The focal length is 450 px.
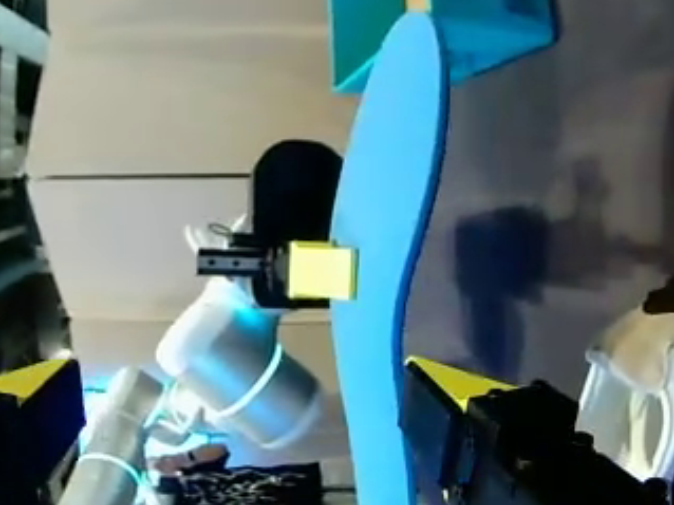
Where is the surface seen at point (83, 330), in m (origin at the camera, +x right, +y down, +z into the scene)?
(-1.210, 0.415, 1.897)

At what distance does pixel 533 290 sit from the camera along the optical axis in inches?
17.20

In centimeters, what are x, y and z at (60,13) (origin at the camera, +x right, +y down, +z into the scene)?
(-113.9, -101.0, 141.3)

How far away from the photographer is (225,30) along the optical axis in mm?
1657

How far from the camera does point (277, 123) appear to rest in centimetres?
166.4

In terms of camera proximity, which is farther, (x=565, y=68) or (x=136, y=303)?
(x=136, y=303)

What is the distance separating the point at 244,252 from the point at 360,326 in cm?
11.0

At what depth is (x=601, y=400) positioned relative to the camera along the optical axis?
0.827 ft

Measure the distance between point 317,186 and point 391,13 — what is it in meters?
0.528

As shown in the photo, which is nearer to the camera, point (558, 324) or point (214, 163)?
point (558, 324)

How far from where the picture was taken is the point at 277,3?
164.2 cm

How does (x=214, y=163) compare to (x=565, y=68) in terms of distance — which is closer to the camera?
(x=565, y=68)

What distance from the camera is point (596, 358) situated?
207 millimetres

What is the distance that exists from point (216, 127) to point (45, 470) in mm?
1661

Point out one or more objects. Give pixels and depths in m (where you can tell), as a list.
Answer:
- insole (396, 254): 0.160 m
- shoe (660, 381)

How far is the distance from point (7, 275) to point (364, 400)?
6.369 metres

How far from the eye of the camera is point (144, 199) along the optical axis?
1.560m

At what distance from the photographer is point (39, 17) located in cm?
434.8
